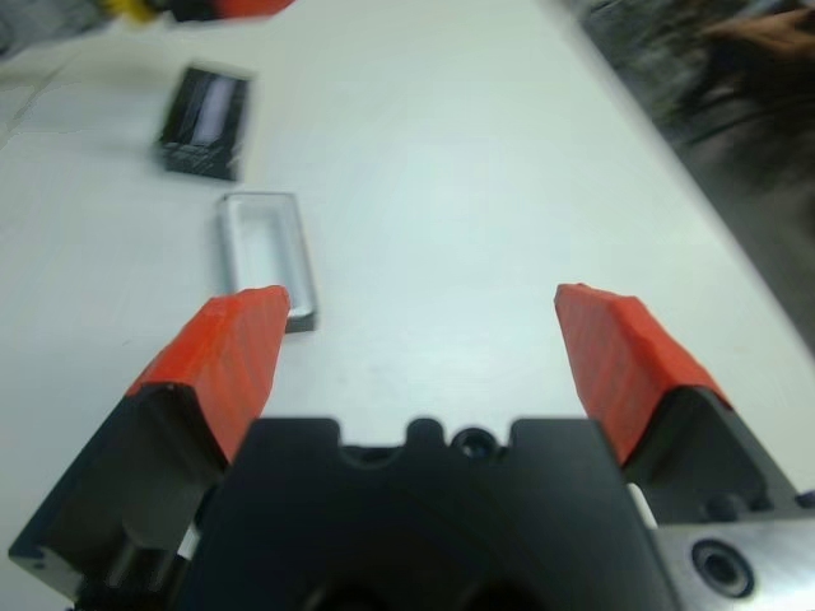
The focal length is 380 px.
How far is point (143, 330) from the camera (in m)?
0.221
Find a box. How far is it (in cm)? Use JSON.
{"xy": [265, 255], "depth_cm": 26.7}
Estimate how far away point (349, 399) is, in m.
0.244
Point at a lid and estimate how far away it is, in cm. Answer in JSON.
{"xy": [208, 119], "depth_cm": 28.1}
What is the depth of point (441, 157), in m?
0.394
